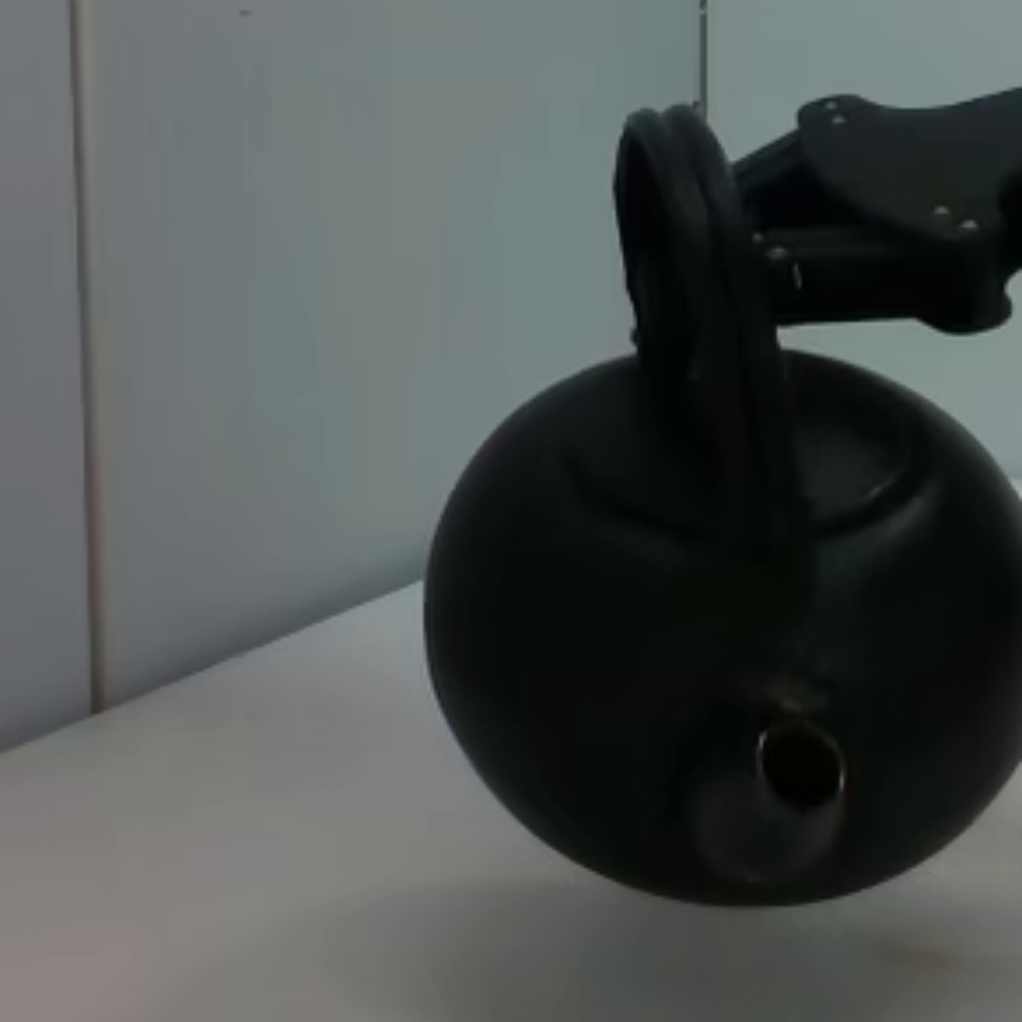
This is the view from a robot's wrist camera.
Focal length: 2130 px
From this photo, how wide is the spout near x=771, y=785? I need it in centimeters. Tell me briefly.
=> 2.7 centimetres or so.
I want to know how far the spout near x=771, y=785 is from the camera. I need it in centimeters. Answer in a sentence.
=> It's 38.2 centimetres away.
